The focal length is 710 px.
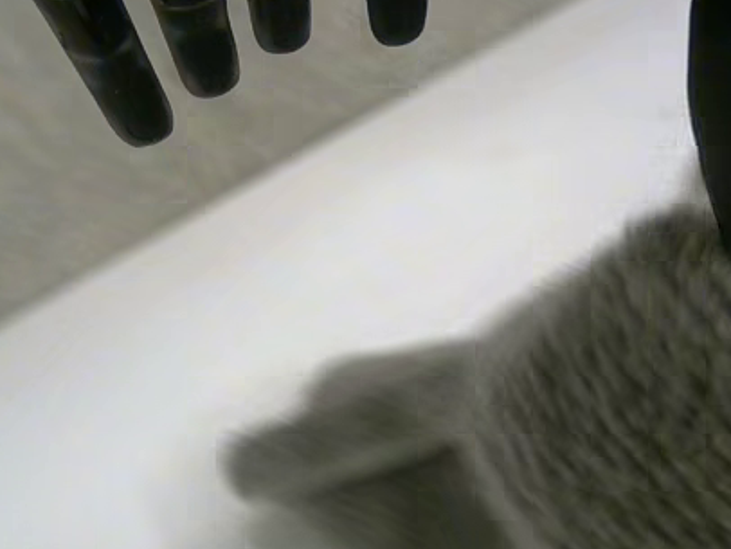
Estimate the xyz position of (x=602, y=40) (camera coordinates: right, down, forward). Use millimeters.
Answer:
(235, -232, 690)

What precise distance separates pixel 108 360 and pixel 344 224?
0.596ft

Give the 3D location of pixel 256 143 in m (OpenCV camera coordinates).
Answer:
(-0.100, -0.122, 0.671)

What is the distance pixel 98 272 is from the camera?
61.5cm

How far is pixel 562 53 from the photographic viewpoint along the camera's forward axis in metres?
0.694

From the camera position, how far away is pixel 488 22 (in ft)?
2.522

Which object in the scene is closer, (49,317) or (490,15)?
(49,317)

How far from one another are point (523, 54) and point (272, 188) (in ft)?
0.988

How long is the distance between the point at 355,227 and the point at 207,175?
212mm

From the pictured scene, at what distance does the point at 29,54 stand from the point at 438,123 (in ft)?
1.089

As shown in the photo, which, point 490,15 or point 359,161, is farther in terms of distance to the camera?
point 490,15

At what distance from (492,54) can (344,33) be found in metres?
0.167

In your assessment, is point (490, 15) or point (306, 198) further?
point (490, 15)

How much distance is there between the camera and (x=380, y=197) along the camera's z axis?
1.752 feet

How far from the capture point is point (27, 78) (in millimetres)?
569

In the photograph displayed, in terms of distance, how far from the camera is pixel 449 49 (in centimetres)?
75.1

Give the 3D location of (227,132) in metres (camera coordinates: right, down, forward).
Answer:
(-0.123, -0.129, 0.655)

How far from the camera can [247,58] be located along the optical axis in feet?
2.122

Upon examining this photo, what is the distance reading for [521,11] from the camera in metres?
0.787

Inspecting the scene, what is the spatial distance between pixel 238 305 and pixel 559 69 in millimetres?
396

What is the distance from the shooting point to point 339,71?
69.5 cm
